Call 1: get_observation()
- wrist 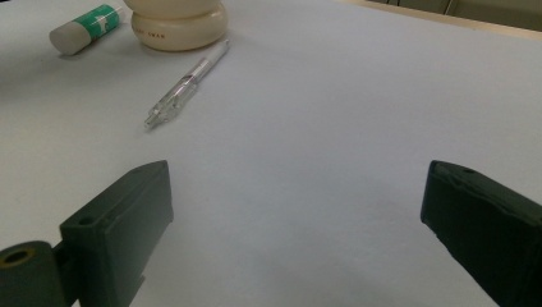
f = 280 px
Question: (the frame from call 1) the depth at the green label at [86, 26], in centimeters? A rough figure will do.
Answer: Around 29 cm

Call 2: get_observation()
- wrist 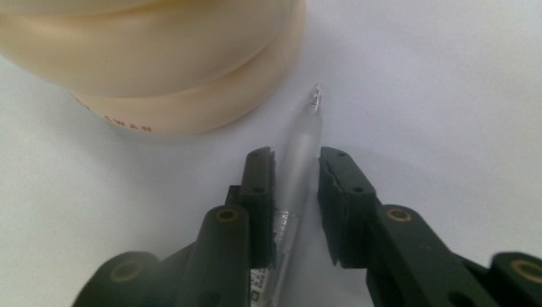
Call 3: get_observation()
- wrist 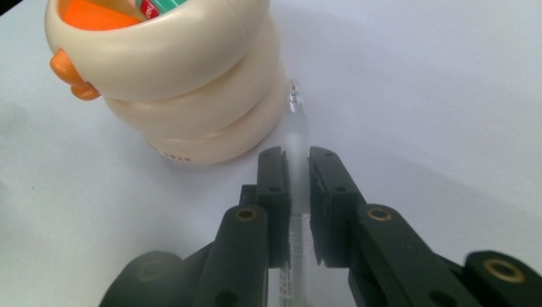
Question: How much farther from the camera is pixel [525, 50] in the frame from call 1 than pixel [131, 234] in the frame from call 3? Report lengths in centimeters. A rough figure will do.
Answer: 11 cm

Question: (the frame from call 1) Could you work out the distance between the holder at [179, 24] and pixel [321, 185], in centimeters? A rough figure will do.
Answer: Around 21 cm

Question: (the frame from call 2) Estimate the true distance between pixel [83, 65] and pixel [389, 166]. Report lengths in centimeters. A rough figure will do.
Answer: Around 11 cm

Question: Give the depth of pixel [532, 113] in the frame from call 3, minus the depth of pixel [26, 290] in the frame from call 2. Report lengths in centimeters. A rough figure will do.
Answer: 6 cm

